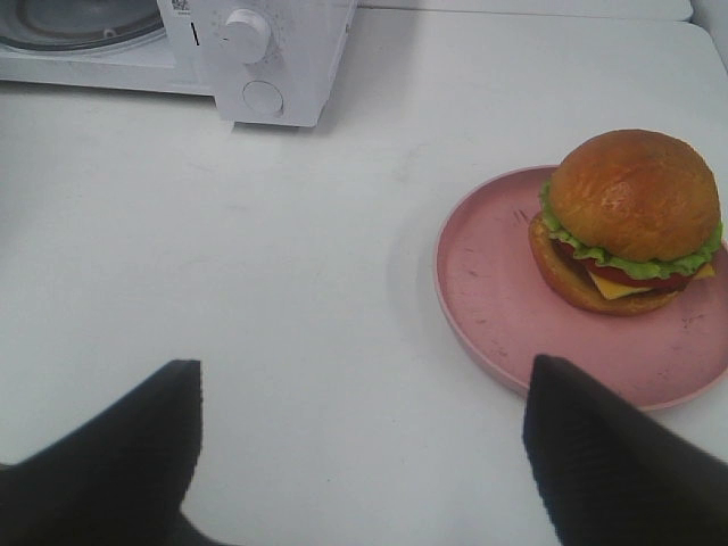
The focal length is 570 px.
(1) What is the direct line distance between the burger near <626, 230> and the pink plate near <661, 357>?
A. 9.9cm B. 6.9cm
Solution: A
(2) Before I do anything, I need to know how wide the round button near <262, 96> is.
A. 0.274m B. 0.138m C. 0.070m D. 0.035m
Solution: D
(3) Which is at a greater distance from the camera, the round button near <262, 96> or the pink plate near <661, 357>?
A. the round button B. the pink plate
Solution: A
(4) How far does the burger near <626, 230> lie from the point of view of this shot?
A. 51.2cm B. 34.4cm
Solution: B
